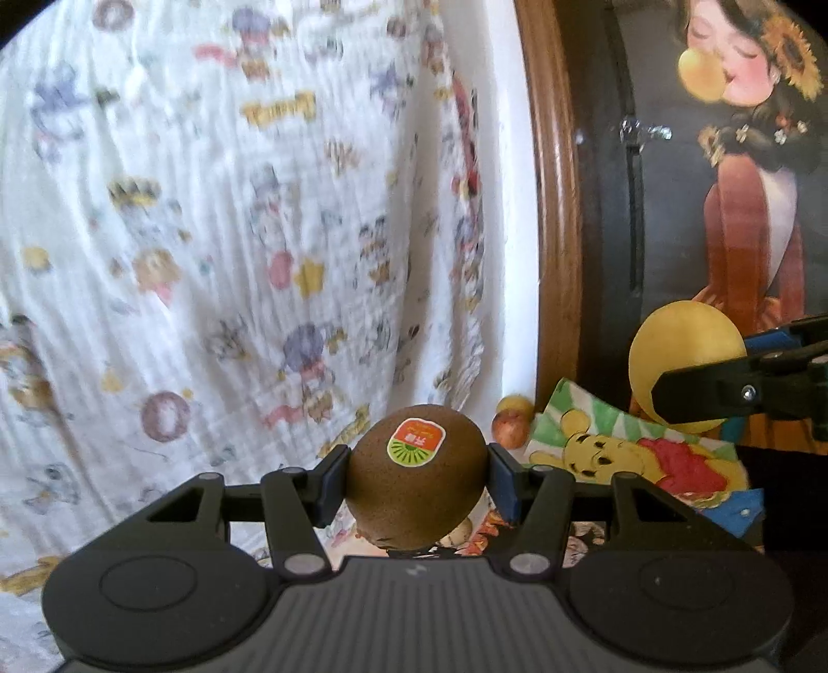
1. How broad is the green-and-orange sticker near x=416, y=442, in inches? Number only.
0.6
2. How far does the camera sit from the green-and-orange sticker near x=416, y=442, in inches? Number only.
5.1
